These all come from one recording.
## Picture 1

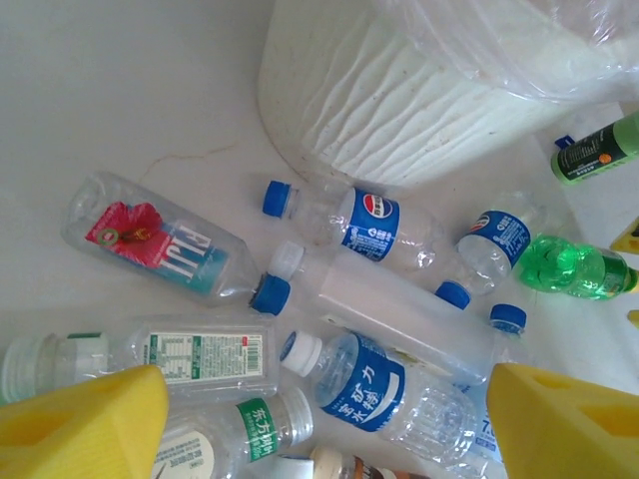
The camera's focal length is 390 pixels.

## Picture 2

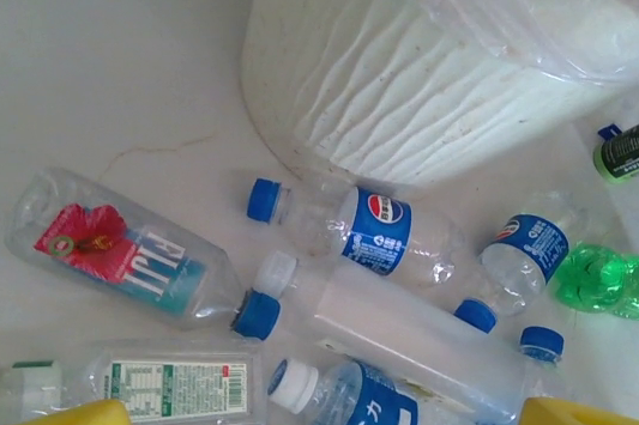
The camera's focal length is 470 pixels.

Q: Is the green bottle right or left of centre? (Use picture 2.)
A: right
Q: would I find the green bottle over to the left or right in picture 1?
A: right
